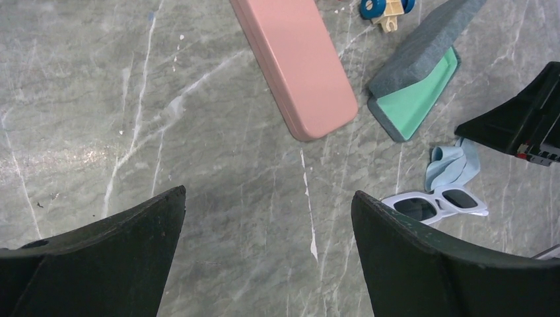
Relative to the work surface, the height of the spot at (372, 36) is 0 cm.
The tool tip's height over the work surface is 11 cm.
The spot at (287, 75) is 3 cm above the work surface.
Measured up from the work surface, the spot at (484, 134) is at 4 cm.
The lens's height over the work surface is 25 cm.
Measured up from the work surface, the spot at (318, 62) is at 3 cm.
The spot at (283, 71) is 3 cm above the work surface.
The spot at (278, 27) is 3 cm above the work surface.
